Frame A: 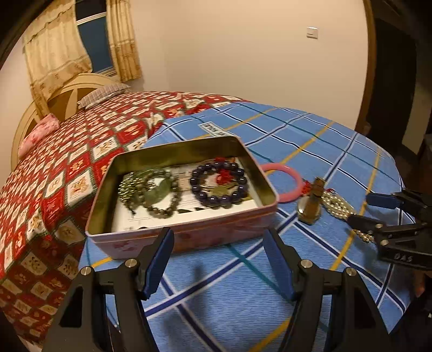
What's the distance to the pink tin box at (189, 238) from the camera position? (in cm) 14.7
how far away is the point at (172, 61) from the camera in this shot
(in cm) 173.2
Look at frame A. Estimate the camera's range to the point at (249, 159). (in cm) 21.3
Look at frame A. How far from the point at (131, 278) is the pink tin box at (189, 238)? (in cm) 8.6
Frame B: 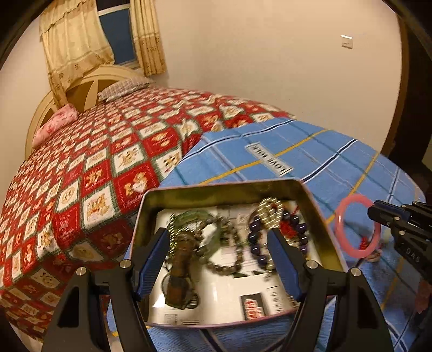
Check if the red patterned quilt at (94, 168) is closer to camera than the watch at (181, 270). No.
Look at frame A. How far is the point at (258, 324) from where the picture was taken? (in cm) 10.1
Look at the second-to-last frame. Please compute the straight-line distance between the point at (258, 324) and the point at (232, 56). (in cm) 176.1
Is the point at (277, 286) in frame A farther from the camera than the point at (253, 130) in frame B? No.
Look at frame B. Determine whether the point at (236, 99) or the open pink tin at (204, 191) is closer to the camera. open pink tin at (204, 191)
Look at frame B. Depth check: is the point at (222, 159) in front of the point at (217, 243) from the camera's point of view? No.
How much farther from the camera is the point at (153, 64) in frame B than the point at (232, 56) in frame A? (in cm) 31.2
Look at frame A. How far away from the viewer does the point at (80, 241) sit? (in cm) 30.1
